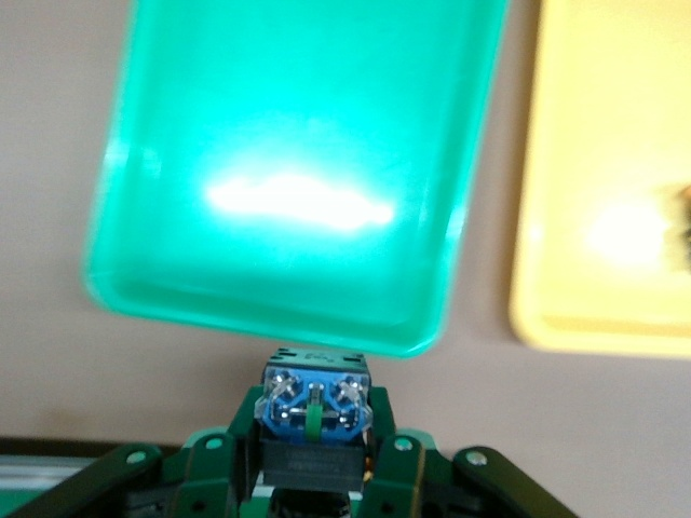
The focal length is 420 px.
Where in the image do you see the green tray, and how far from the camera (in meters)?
[140, 162], 0.294 meters

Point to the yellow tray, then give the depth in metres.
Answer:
(561, 215), 0.350 metres

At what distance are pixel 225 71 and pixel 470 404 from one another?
12.77 inches

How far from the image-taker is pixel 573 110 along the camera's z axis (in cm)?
34.6

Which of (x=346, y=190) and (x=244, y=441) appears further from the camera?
(x=346, y=190)

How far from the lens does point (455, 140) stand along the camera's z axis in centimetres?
31.9

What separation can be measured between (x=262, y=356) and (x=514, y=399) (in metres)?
0.214

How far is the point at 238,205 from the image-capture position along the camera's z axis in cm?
31.0

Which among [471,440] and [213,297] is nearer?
[213,297]

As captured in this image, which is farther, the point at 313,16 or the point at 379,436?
the point at 313,16

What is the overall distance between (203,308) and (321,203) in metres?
0.115

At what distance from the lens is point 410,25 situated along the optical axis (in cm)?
32.3

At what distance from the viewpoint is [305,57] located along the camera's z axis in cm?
31.2

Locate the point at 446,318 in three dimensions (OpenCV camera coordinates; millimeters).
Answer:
(80, 47, 340)

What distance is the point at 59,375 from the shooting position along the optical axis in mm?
297

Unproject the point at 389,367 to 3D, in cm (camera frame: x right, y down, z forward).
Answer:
(3.3, 8.6, 33.5)

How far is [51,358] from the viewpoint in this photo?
0.295 m

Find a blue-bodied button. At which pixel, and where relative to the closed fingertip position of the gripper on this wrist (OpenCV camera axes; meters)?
(315, 414), offset (0.001, -0.011, -0.032)

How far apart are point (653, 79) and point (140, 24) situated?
1.335 feet

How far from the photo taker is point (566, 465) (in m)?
0.365
